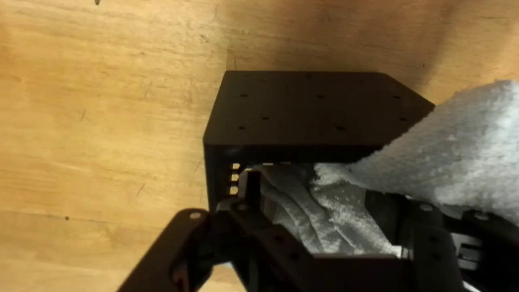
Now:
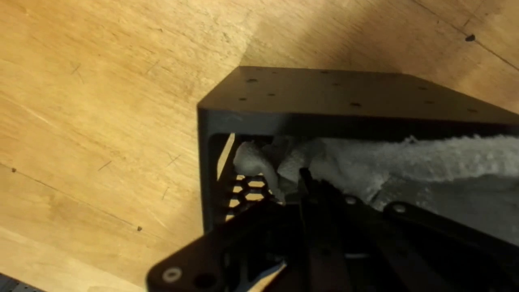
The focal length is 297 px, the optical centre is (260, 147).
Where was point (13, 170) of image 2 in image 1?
[67, 218]
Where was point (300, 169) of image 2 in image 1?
moved
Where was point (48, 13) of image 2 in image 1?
[40, 74]
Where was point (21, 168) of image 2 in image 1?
[72, 214]
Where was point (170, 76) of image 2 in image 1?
[167, 92]
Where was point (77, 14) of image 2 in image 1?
[65, 66]
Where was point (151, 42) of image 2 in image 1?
[139, 67]
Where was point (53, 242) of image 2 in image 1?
[123, 266]
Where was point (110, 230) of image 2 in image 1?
hidden
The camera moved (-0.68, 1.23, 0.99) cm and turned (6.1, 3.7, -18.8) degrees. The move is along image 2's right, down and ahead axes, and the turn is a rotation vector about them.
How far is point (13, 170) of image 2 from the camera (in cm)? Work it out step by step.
In image 1: (67, 218)
Lens distortion: small
With the camera's turn undone = (67, 218) rotated by (-6.1, -3.7, 18.8) degrees = (15, 181)
Parallax in y = 181 - 170 = 11 px
Pixels from centre = 181 - 147 = 34 px
Depth = (focal length * move down - pixels from centre * move ahead) / parallax = (297 * 1.23 - 34 * 0.99) / 11 = (365.31 - 33.66) / 11 = 331.65 / 11 = 30.1 cm
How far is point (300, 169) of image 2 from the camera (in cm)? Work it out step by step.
In image 1: it moved, so can't triangulate
Depth ≈ 16.9 cm
